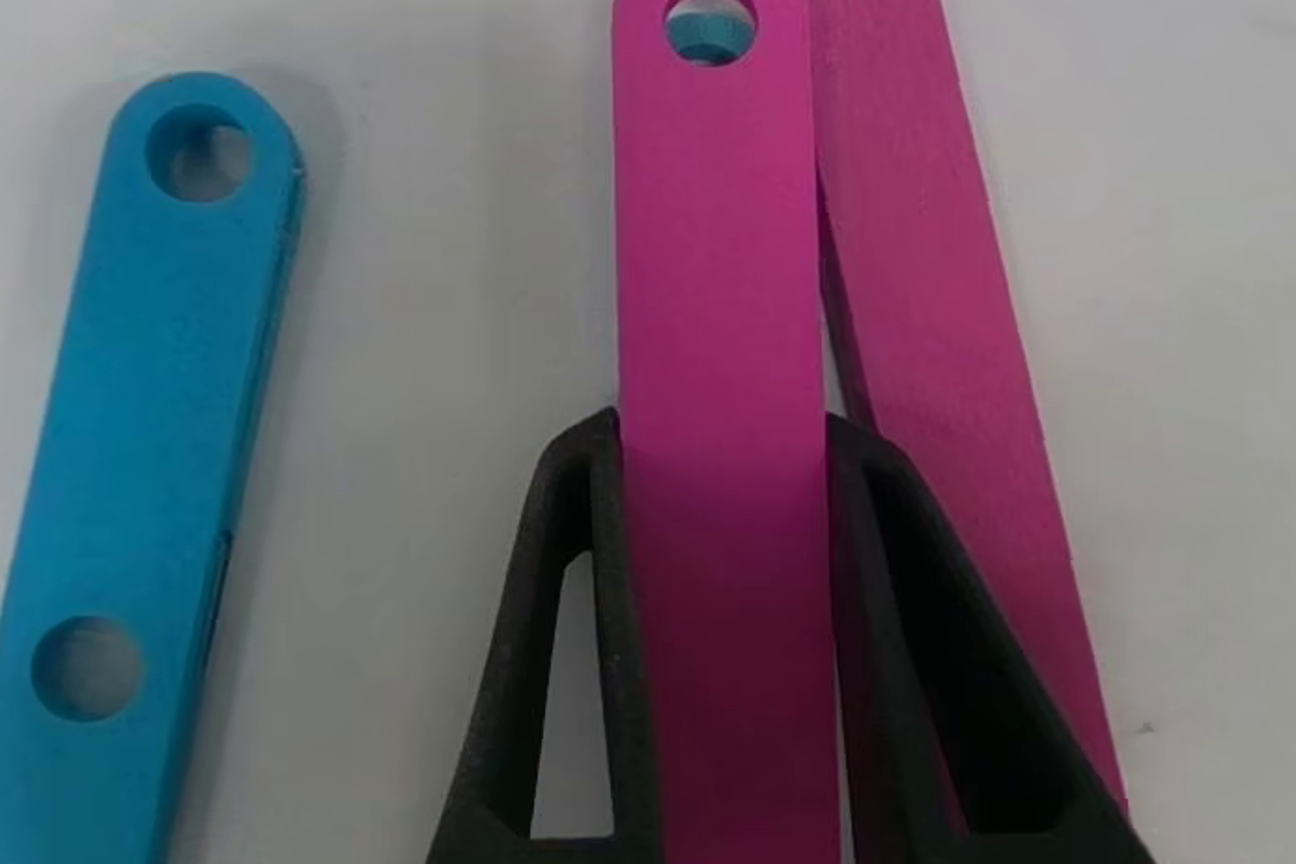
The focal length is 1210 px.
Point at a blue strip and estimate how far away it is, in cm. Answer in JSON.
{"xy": [101, 626], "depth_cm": 11.8}
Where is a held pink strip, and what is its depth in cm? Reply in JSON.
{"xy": [729, 497], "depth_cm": 11.0}
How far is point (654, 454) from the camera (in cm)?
11.0
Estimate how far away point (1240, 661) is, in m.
0.135
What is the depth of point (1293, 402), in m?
0.139
